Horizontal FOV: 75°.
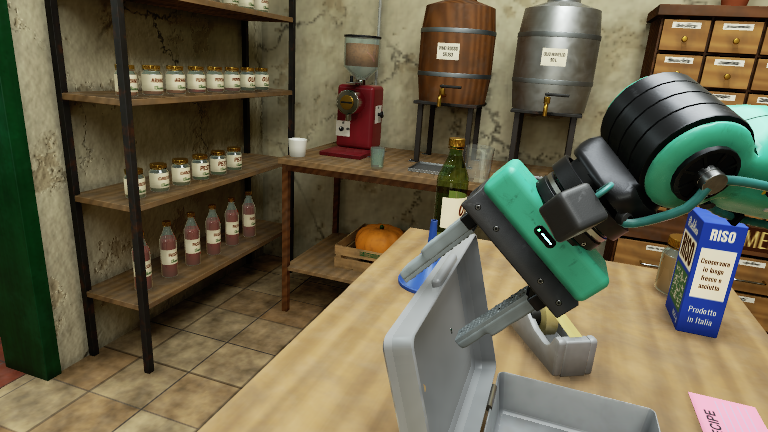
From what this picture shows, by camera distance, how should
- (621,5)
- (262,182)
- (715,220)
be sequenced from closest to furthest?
(715,220)
(621,5)
(262,182)

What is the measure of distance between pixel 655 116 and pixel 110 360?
2.294m

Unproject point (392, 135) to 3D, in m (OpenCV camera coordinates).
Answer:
(0.048, -0.451, 2.789)

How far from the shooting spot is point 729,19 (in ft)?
6.394

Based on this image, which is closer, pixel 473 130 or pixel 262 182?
pixel 473 130

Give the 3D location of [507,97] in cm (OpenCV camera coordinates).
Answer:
(62.8, -60.3, 253.1)

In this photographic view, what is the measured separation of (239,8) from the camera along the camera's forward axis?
7.143ft

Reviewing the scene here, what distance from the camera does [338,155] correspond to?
2.425m

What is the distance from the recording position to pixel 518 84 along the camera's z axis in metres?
2.209

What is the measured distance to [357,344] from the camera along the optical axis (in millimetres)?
722

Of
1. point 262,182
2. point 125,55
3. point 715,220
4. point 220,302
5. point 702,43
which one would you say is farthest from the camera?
point 262,182

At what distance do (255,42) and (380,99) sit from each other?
87.6 centimetres

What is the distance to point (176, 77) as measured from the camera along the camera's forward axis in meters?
1.988

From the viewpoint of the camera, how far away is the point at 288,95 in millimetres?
2720

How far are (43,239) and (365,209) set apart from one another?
1615mm

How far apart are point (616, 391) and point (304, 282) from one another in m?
2.391

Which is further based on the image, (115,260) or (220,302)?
(220,302)

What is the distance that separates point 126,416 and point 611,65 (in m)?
2.504

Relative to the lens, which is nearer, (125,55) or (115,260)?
(125,55)

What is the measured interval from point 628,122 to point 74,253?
7.041 feet

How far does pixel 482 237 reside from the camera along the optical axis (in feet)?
9.070

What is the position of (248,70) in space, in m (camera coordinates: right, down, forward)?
(-0.663, -0.712, 2.436)

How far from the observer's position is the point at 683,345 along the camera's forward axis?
2.552 feet
